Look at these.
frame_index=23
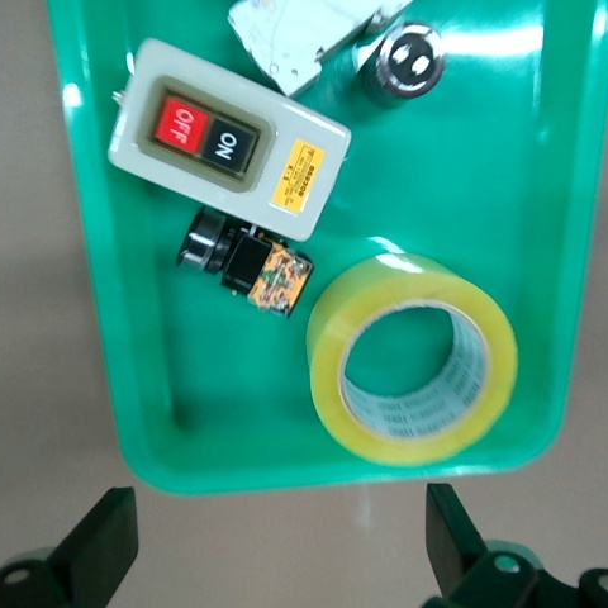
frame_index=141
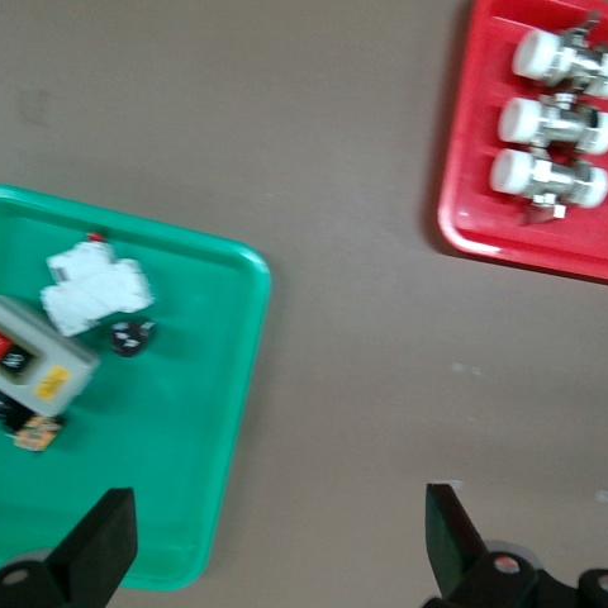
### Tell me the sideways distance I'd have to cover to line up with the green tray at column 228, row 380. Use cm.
Left 7.1 cm

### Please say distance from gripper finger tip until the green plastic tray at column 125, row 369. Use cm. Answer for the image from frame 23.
Roughly 13.8 cm

